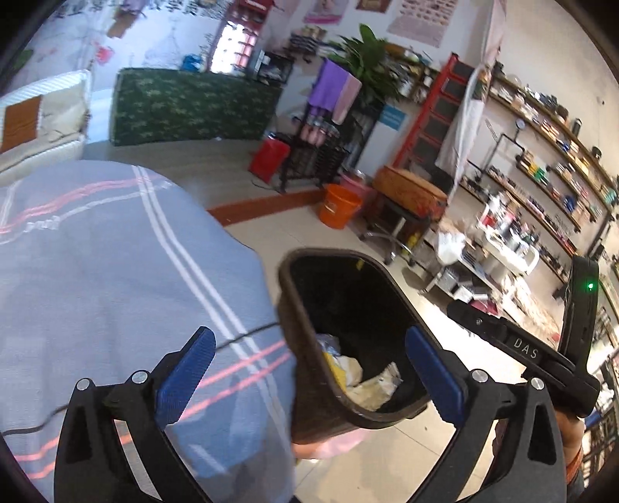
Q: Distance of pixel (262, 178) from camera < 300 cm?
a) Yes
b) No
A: a
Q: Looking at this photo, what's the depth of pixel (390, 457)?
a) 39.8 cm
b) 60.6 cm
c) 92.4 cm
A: b
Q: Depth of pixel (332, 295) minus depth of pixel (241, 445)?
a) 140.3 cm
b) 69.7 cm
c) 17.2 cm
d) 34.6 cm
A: d
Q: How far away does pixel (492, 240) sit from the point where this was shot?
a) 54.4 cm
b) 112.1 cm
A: b
